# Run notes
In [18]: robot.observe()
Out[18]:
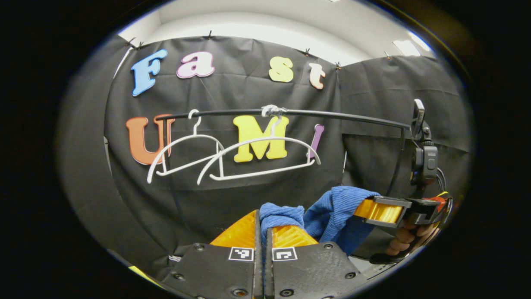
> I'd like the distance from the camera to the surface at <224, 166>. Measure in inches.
29.4 inches
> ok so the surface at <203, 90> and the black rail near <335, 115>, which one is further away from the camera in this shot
the surface at <203, 90>
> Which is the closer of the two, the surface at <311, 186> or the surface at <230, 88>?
the surface at <230, 88>
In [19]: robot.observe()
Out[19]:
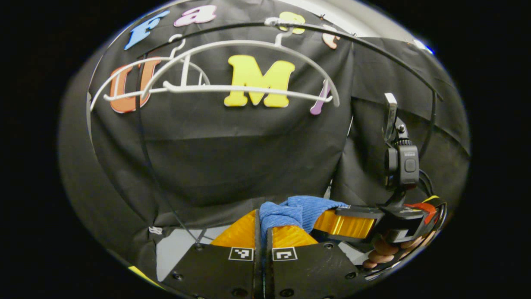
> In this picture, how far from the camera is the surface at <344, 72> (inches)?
26.4 inches
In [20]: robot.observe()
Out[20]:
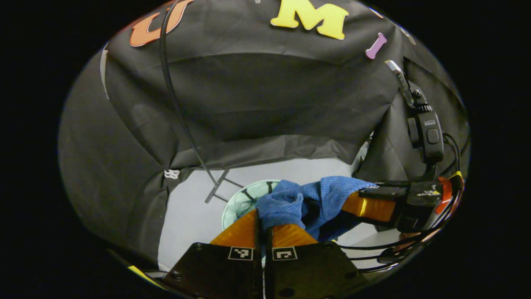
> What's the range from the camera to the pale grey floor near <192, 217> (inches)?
35.0 inches
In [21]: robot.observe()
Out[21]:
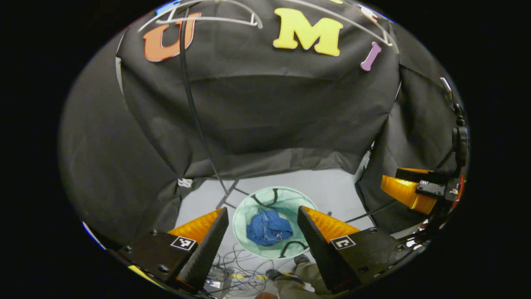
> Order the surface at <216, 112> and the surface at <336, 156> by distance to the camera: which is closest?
the surface at <216, 112>
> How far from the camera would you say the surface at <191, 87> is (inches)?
20.7 inches
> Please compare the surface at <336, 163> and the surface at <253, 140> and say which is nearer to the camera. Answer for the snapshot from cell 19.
the surface at <253, 140>
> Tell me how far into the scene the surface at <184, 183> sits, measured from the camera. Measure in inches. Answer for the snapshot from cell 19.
26.5 inches
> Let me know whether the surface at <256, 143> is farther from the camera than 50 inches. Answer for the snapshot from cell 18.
no
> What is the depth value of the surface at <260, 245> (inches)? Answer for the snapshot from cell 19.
2.8 inches
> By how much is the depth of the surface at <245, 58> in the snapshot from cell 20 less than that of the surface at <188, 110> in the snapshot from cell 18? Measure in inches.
6.5 inches
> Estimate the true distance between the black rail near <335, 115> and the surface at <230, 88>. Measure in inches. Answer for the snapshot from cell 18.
23.7 inches
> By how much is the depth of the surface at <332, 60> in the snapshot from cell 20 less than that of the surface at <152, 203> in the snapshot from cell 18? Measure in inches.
3.6 inches
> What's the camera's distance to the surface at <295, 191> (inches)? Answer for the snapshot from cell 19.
38.6 inches
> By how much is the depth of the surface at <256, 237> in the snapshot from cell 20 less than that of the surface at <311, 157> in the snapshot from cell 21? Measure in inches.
40.7 inches
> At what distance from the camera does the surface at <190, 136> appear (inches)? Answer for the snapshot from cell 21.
30.6 inches
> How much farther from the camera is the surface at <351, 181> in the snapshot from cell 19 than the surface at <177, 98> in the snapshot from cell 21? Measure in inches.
15.4 inches
